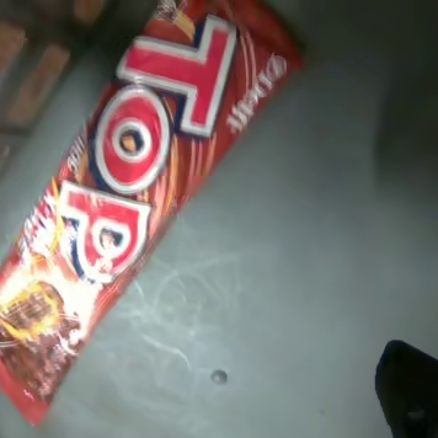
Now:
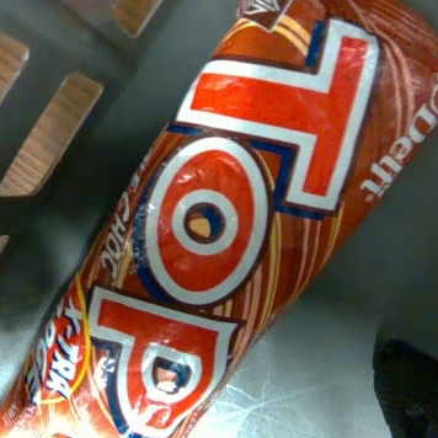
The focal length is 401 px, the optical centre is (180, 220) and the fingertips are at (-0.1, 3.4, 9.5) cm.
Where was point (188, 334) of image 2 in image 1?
[121, 212]
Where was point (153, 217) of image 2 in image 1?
[100, 137]
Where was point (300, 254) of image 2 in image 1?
[189, 163]
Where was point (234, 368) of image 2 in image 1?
[154, 237]
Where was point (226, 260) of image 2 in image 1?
[145, 165]
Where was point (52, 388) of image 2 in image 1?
[36, 251]
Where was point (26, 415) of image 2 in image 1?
[19, 270]
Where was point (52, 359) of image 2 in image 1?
[36, 232]
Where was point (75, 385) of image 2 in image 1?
[51, 249]
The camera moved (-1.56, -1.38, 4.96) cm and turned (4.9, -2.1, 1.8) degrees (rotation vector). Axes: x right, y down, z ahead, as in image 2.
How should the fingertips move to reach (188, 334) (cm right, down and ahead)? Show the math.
In image 1: (121, 212)
Lens distortion: small
With the camera's turn undone = (121, 212) rotated by (-4.9, 2.1, -1.8) degrees = (136, 248)
Parallax in y = 248 - 334 = -86 px
Pixels from centre = 248 - 220 = 28 px
Depth = (focal length × move down - pixels from centre × move ahead) / parallax = (401 × (-1.38) - 28 × 4.96) / (-86) = (-553.38 - 138.88) / (-86) = -692.26 / (-86) = 8.0 cm
Right of the camera = (x - centre x) × depth / focal length = (188 - 180) × 8.0 / 401 = 0.2 cm
Down from the camera = (y - centre y) × depth / focal length = (334 - 220) × 8.0 / 401 = 2.3 cm
Offset = (right, down, depth) - fingertips = (0.2, 2.3, 8.0) - (-0.1, 3.4, 9.5) = (0.3, -1.1, -1.5) cm
Would closing now pinch that exact spot? maybe
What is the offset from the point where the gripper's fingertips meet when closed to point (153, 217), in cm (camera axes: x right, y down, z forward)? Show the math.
In image 1: (100, 137)
Lens distortion: small
With the camera's turn undone = (100, 137) rotated by (-4.9, 2.1, -1.8) degrees = (114, 175)
Parallax in y = 175 - 217 = -42 px
Pixels from centre = 175 - 220 = -45 px
Depth = (focal length × move down - pixels from centre × move ahead) / parallax = (401 × (-1.38) - (-45) × 4.96) / (-42) = (-553.38 - (-223.2)) / (-42) = -330.18 / (-42) = 7.9 cm
Right of the camera = (x - centre x) × depth / focal length = (153 - 180) × 7.9 / 401 = -0.5 cm
Down from the camera = (y - centre y) × depth / focal length = (217 - 220) × 7.9 / 401 = -0.1 cm
Offset = (right, down, depth) - fingertips = (-0.5, -0.1, 7.9) - (-0.1, 3.4, 9.5) = (-0.4, -3.5, -1.6) cm
Would closing now pinch that exact spot? no
